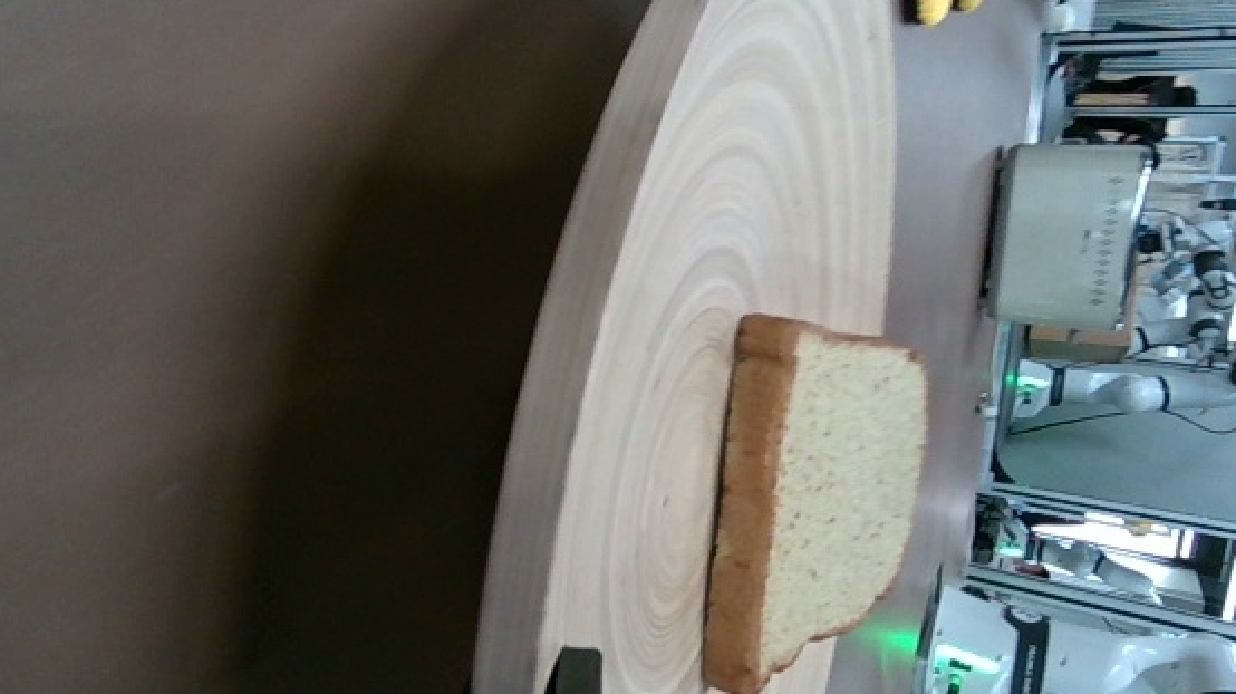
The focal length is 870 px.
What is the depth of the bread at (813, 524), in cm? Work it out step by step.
Actual span ≈ 10.2 cm
Edges: (797, 657), (837, 336)
Span in the image = √((837 − 797)² + (657 − 336)²) = 323 px
Distance = focal length × actual span / span in the image = 870 × 10.2 / 323 = 27.5 cm
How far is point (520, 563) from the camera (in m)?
0.108
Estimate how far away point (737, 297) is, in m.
0.241
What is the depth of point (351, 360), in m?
0.144
